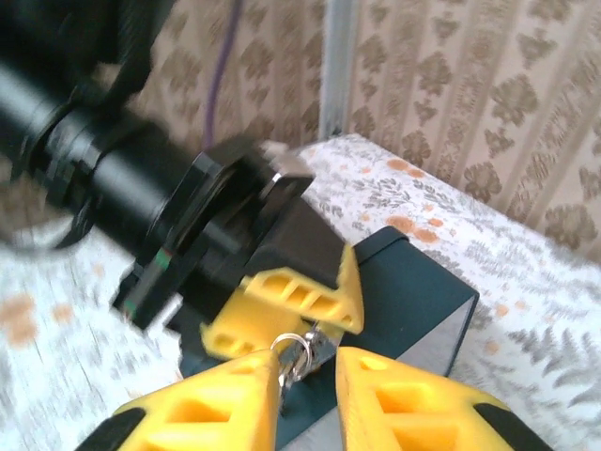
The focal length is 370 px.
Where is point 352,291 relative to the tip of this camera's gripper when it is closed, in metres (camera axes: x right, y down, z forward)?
(0.020, -0.007, 0.065)

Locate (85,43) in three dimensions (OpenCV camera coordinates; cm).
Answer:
(-7.8, -6.5, 13.0)

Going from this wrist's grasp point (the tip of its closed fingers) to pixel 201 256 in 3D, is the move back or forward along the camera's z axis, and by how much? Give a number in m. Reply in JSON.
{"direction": "forward", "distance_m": 0.045}

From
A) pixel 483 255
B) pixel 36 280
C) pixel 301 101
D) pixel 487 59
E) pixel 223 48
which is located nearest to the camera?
pixel 36 280

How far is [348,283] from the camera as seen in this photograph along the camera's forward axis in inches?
6.16

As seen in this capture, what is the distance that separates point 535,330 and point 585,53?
0.337m

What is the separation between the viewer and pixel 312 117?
32.11 inches

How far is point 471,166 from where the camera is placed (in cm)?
61.3

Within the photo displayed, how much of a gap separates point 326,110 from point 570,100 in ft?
1.513

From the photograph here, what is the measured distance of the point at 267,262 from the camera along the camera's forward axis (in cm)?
13.9

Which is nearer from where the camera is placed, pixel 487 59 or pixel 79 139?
pixel 79 139

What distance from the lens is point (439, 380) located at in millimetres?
72

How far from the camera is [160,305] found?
0.500 ft

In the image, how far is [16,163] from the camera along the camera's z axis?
0.463ft

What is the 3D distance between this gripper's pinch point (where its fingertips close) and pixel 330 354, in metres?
0.077

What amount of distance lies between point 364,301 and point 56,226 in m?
0.495

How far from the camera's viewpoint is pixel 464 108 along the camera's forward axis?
23.14 inches

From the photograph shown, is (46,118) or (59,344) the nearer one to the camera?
(46,118)

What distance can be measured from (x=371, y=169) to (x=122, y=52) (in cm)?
56.7

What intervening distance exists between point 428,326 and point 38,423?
339 millimetres

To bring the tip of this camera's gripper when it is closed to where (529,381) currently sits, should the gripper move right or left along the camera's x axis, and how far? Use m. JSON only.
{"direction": "right", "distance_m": 0.222}

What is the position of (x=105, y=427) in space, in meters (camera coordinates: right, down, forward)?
(-0.032, 0.033, 0.058)

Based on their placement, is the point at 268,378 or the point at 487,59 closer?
the point at 268,378

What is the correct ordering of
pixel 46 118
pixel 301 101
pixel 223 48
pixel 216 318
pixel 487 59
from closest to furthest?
pixel 46 118
pixel 216 318
pixel 487 59
pixel 223 48
pixel 301 101

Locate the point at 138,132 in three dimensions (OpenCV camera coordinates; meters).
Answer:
(-0.068, -0.038, 0.150)

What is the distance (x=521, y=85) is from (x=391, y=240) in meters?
0.414

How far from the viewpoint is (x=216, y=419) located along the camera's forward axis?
0.073 metres
